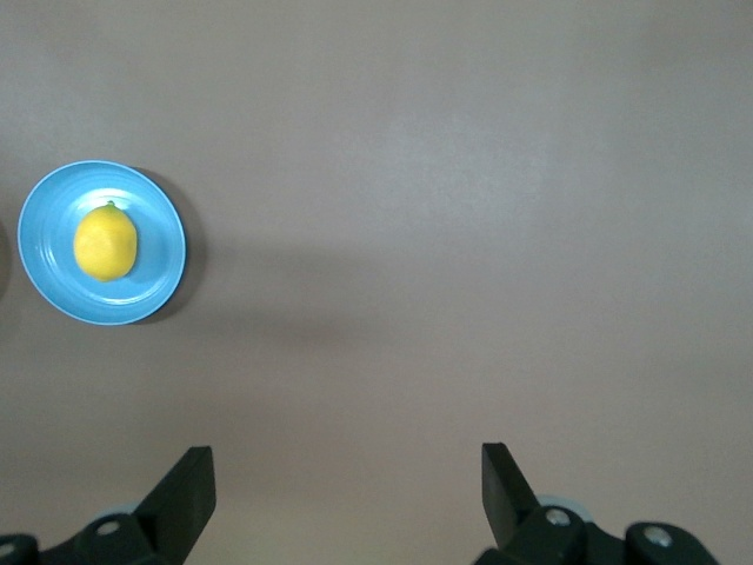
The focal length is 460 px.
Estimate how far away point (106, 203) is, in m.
0.547
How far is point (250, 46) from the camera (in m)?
0.529
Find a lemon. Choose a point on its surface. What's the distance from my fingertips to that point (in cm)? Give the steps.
Where the fingertips would meet: at (349, 450), depth: about 16.4 cm
Lemon: at (107, 244), depth: about 50.4 cm
Forward = object depth - fingertip depth = 50.4 - 16.4 = 34.0 cm
Right of the fingertips: about -29.2 cm
Down from the fingertips: about -10.5 cm
Distance = sqrt(forward^2 + right^2 + down^2) = sqrt(34.0^2 + (-29.2)^2 + (-10.5)^2) = 46.0 cm
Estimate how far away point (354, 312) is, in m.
0.582
